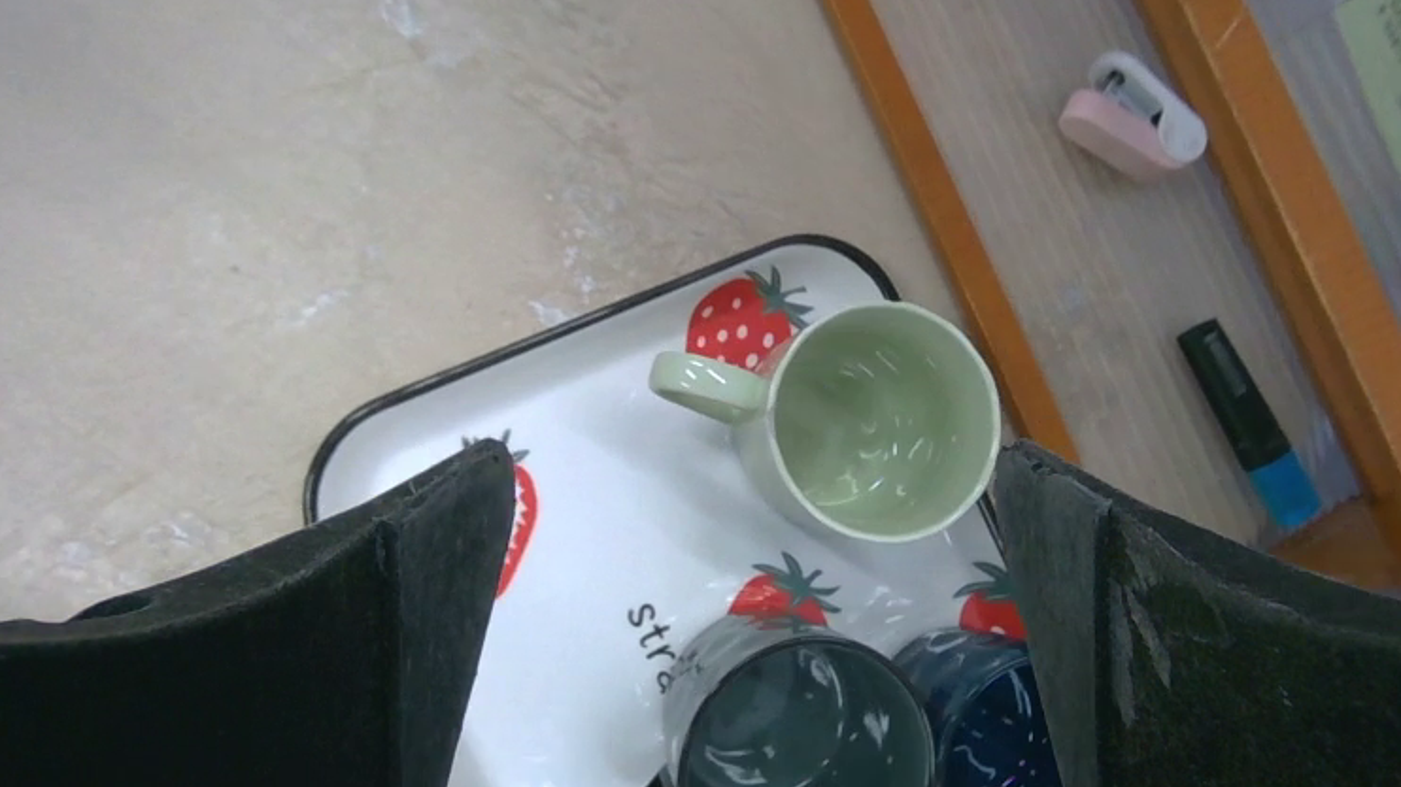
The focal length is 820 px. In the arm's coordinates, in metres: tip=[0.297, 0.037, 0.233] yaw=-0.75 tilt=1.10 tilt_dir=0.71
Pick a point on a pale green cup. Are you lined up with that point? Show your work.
Pale green cup: pixel (861, 416)
Going straight down, the gripper lands at: (658, 498)
Gap right in the image ≈ 0.092 m
Gap up in the image ≈ 0.038 m
Image right, in the arm's axes = (cos(yaw), sin(yaw)) = (cos(-0.75), sin(-0.75)) = (0.732, -0.682)
Image up, in the arm's axes = (-sin(yaw), cos(yaw)) = (0.682, 0.732)
Move = gap right × image right + gap up × image up = 0.092 × (0.732, -0.682) + 0.038 × (0.682, 0.732) = (0.093, -0.035) m
New position = tip + move = (0.297, 0.037) + (0.093, -0.035) = (0.390, 0.002) m
Length of the move = √(0.093² + (-0.035)²) = 0.099 m
Lined up (within 0.02 m)? 0.099 ≥ 0.02, so no
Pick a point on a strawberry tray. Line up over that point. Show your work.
Strawberry tray: pixel (650, 546)
Going straight down, the gripper lands at: (658, 498)
Gap right in the image ≈ -0.003 m
Gap up in the image ≈ -0.020 m
Image right, in the arm's axes = (cos(yaw), sin(yaw)) = (cos(-0.75), sin(-0.75)) = (0.732, -0.682)
Image up, in the arm's axes = (-sin(yaw), cos(yaw)) = (0.682, 0.732)
Move = gap right × image right + gap up × image up = -0.003 × (0.732, -0.682) + (-0.020) × (0.682, 0.732) = (-0.016, -0.013) m
New position = tip + move = (0.297, 0.037) + (-0.016, -0.013) = (0.281, 0.024) m
Length of the move = √((-0.016)² + (-0.013)²) = 0.021 m
Lined up already (within 0.02 m)? 0.021 ≥ 0.02, so no
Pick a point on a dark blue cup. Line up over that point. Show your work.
Dark blue cup: pixel (967, 669)
Going straight down, the gripper lands at: (658, 498)
Gap right in the image ≈ 0.112 m
Gap up in the image ≈ -0.065 m
Image right, in the arm's axes = (cos(yaw), sin(yaw)) = (cos(-0.75), sin(-0.75)) = (0.732, -0.682)
Image up, in the arm's axes = (-sin(yaw), cos(yaw)) = (0.682, 0.732)
Move = gap right × image right + gap up × image up = 0.112 × (0.732, -0.682) + (-0.065) × (0.682, 0.732) = (0.038, -0.124) m
New position = tip + move = (0.297, 0.037) + (0.038, -0.124) = (0.335, -0.087) m
Length of the move = √(0.038² + (-0.124)²) = 0.130 m
Lined up already (within 0.02 m)? 0.130 ≥ 0.02, so no
